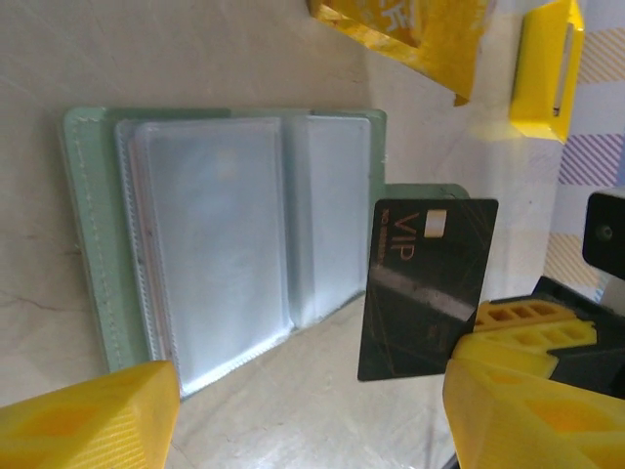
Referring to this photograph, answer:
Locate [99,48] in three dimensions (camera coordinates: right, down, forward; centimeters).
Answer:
(-6.0, -5.4, 10.9)

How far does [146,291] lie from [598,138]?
2.593 feet

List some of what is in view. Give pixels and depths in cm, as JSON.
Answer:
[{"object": "dark credit card", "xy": [425, 288], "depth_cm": 16.4}]

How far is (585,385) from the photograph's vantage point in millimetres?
163

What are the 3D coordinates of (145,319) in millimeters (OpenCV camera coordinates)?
(-52, 27, 122)

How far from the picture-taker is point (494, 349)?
16.7 cm

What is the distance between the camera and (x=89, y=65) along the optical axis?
10.8 cm

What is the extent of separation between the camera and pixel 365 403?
0.844ft

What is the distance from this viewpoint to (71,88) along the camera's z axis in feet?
0.347

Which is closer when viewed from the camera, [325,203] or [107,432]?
[107,432]

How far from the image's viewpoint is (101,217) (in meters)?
0.109

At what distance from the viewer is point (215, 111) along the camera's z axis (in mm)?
140

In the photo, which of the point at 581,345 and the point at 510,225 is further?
the point at 510,225

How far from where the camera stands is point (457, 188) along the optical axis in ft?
0.687

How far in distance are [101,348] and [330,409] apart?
148 millimetres

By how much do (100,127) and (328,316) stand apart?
13.4cm

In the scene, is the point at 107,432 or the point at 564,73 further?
the point at 564,73

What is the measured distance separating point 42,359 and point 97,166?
5.8cm
